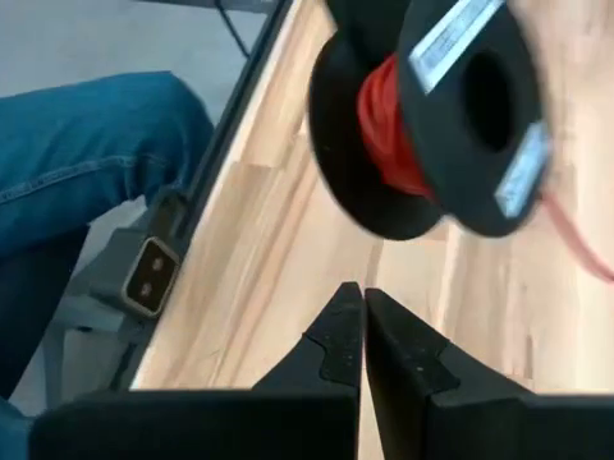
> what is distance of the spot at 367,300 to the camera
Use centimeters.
9.5 cm
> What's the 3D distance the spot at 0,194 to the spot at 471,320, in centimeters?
57.1 cm
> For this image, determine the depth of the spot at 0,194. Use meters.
0.535 m
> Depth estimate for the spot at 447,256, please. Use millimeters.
287 mm
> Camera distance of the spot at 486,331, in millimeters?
261 mm
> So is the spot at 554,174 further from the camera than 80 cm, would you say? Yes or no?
no
